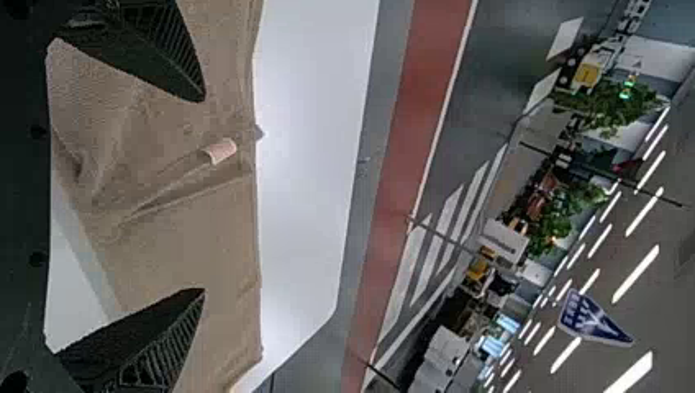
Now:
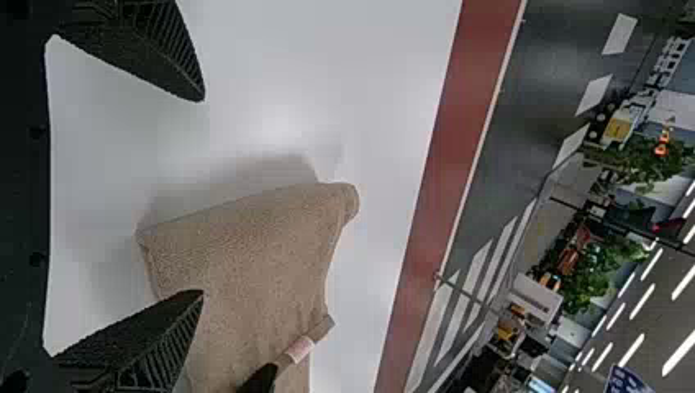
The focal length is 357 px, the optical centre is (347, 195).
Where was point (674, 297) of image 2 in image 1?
[627, 234]
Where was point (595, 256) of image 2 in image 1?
[561, 201]
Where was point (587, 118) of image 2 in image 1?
[558, 63]
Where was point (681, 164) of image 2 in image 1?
[643, 108]
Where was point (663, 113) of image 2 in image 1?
[630, 59]
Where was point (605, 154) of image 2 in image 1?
[574, 99]
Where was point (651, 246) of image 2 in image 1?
[611, 190]
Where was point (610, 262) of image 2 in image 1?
[574, 207]
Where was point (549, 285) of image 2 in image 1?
[517, 229]
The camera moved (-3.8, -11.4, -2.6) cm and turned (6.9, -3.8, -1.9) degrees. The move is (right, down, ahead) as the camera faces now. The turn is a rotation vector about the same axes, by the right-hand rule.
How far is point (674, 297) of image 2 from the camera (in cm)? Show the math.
In image 1: (627, 234)
Lens distortion: small
With the camera's turn undone = (627, 234) rotated by (-6.9, 3.8, 1.9) degrees = (672, 292)
Parallax in y = 292 - 297 = -5 px, too small to triangulate
Depth by eye ~ 713.5 cm
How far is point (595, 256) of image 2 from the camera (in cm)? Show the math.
In image 1: (561, 201)
Lens distortion: small
With the camera's turn undone = (561, 201) rotated by (-6.9, 3.8, 1.9) degrees = (596, 253)
Parallax in y = 253 - 256 = -3 px, too small to triangulate
Depth by eye ~ 1130.4 cm
